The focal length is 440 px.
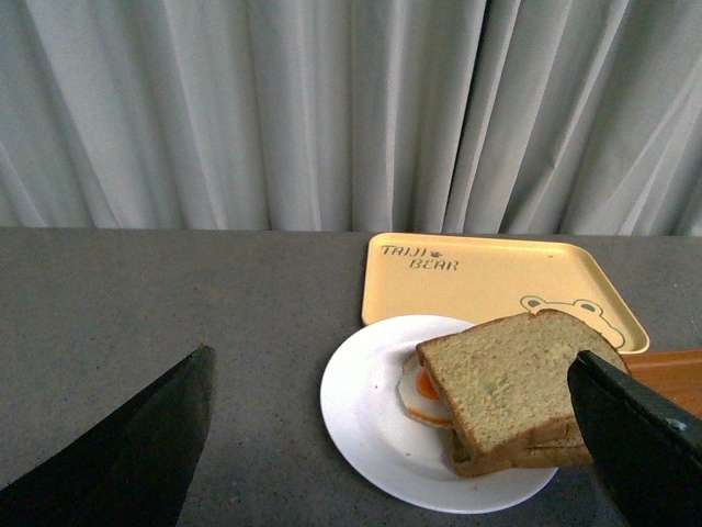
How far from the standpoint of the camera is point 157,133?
1.998ft

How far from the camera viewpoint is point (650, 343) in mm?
479

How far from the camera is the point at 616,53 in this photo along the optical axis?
0.551 meters

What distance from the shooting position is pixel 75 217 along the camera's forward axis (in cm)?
68.6

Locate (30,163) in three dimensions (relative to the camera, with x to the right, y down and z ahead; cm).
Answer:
(-46.6, -15.5, 63.0)

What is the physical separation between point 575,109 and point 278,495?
22.74 inches

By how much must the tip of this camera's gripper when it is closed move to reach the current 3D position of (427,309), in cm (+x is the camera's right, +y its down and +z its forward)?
(8.2, 2.5, 41.9)

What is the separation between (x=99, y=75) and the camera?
55.8 cm

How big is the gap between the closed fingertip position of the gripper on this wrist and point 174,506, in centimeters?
5.2

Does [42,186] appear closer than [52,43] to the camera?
No

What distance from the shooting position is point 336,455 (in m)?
0.352

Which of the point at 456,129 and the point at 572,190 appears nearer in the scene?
the point at 456,129

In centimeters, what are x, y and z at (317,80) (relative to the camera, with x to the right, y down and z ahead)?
(-4.4, -24.9, 57.4)

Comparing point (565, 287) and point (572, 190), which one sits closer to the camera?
point (565, 287)

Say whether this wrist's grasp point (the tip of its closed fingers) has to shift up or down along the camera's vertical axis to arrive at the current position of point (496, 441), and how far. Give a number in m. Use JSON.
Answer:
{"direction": "down", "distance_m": 0.098}

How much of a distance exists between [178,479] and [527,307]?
508mm

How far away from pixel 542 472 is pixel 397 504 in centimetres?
10.8

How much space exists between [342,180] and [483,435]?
0.450 metres

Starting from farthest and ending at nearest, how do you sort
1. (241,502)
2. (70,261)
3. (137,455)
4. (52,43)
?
(70,261) > (52,43) > (241,502) > (137,455)

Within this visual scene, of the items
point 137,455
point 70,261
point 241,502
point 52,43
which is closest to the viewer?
point 137,455

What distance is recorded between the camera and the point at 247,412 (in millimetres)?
387

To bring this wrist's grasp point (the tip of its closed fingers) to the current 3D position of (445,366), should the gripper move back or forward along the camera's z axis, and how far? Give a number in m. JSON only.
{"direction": "forward", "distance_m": 0.257}

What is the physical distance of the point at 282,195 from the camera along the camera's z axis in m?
0.642

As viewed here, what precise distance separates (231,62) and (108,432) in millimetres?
583

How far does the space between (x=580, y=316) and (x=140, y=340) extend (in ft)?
1.648

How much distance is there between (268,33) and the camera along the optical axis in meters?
0.520

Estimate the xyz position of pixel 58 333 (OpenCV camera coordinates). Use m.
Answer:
(-0.325, 0.070, 0.483)
